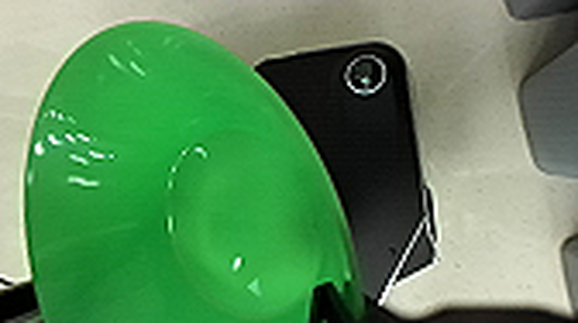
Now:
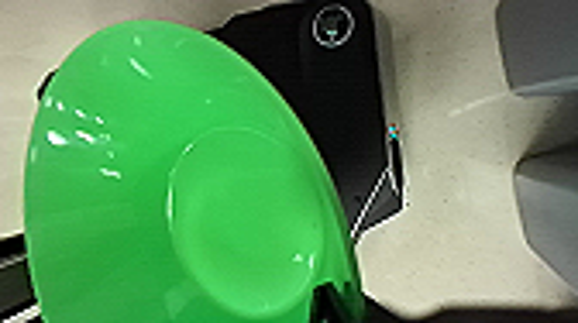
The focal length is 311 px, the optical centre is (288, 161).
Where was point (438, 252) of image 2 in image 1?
hidden
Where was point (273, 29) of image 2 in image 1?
[305, 75]
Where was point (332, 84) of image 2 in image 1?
[365, 130]
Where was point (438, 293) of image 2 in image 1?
out of view
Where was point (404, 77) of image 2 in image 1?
[421, 124]
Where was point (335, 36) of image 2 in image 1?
[369, 84]
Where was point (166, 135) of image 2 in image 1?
[243, 184]
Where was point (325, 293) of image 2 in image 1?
on the gripper
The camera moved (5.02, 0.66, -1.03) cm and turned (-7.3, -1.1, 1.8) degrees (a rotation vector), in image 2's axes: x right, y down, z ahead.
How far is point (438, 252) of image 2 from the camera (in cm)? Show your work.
Same point in image 1: hidden, so can't triangulate
Depth ≈ 67.1 cm
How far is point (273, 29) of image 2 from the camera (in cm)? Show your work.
Same point in image 1: (305, 75)
Lens distortion: small
Corrected for the turn = (305, 75) rotated by (7.3, 1.1, -1.8) degrees = (308, 30)
Disparity in x = 308 − 273 = 35 px
Pixels from centre = 308 − 288 = 20 px
Depth = (focal length × move right − pixels from centre × move ahead) / disparity = (311 × 5.02 − 20 × (-1.03)) / 35 = (1561.22 − (-20.6)) / 35 = 1581.82 / 35 = 45.2 cm
